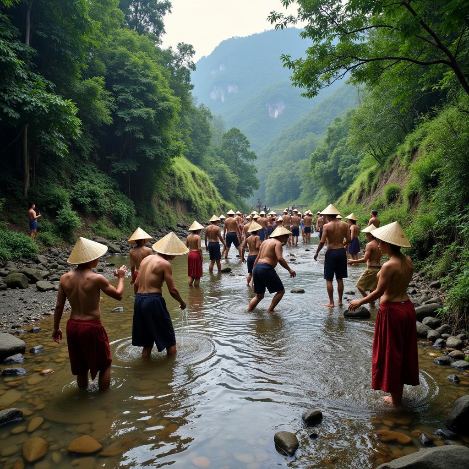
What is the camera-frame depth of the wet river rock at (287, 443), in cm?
311.1
